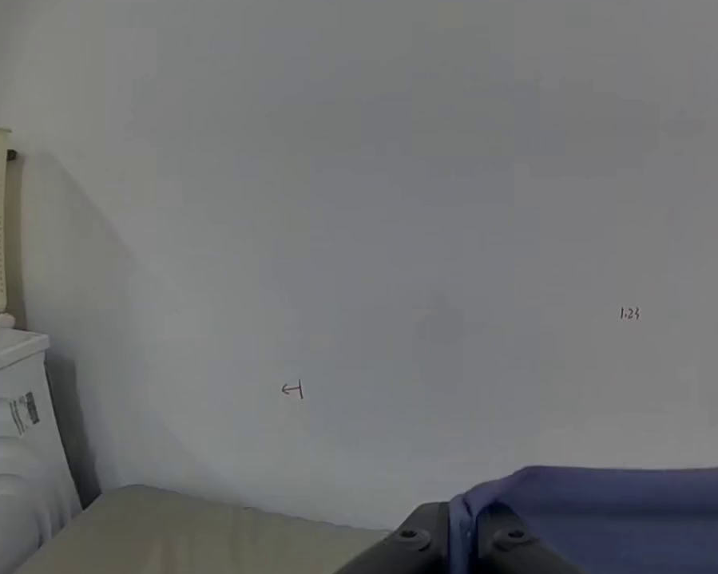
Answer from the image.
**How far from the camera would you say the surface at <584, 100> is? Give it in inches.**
Looks like 27.7 in.

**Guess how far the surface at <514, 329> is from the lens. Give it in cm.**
Roughly 78.6 cm from the viewpoint.

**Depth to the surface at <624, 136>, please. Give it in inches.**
It's about 27.3 in away.

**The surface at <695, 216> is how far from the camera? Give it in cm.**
About 67.8 cm.

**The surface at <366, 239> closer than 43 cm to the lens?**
no

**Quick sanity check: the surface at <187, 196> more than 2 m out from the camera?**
no

